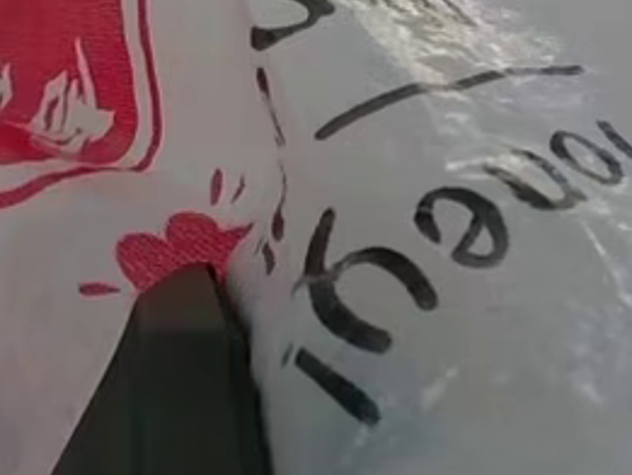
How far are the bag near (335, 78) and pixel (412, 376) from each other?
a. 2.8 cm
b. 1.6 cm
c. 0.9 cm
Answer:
a.
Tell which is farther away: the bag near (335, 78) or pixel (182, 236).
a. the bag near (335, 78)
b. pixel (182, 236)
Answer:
b.
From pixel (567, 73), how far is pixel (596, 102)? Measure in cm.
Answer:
0.4 cm
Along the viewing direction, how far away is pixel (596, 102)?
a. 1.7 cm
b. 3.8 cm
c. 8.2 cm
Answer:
c.
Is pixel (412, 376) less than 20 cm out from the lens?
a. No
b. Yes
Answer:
b.
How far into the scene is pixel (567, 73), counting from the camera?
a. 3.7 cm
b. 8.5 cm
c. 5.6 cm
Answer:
b.
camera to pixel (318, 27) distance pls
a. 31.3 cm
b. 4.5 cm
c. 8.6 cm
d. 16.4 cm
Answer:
c.
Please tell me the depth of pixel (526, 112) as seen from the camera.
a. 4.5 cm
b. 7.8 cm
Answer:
b.
